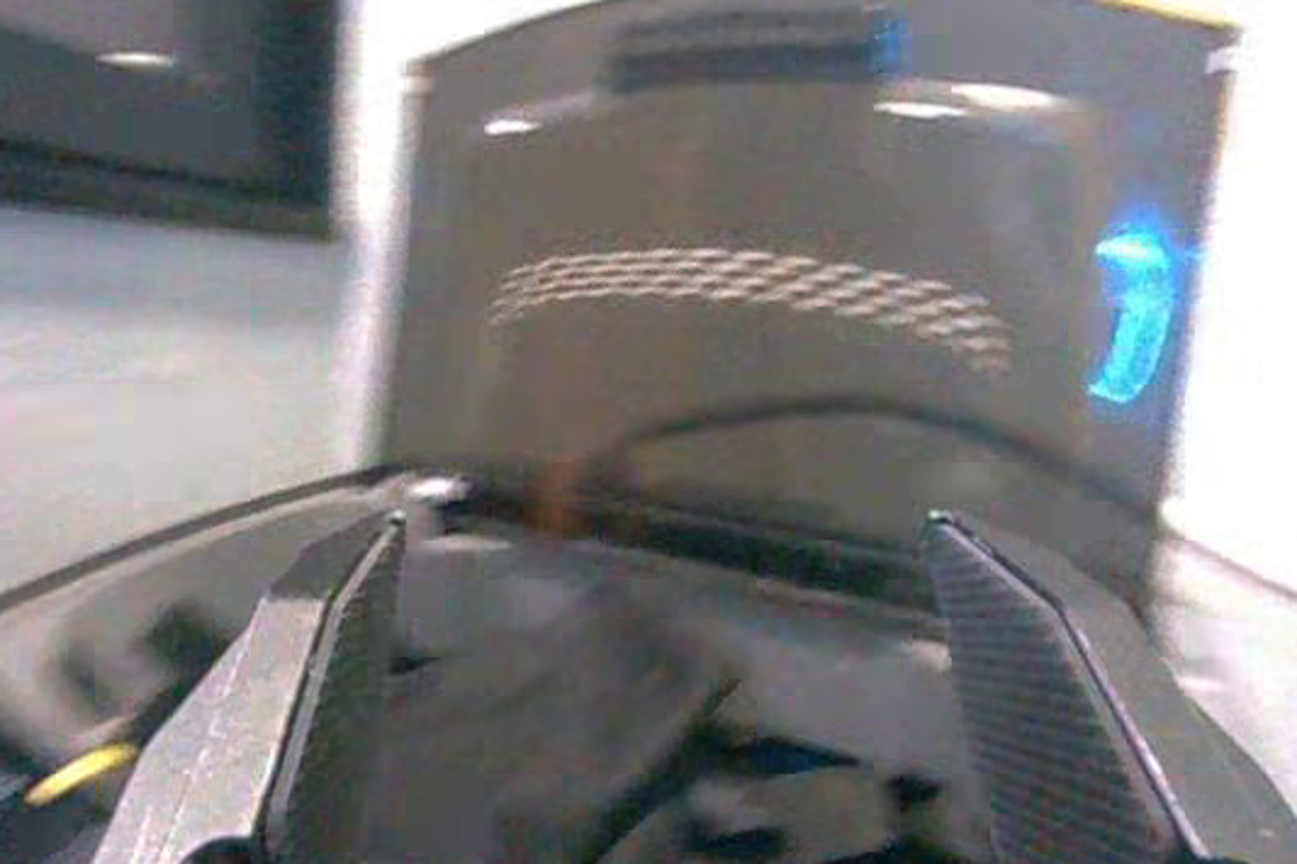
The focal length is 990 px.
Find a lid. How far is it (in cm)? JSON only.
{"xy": [823, 254], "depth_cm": 49.1}
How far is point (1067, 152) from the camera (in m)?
0.440
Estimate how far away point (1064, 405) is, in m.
0.438
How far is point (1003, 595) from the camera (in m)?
0.095
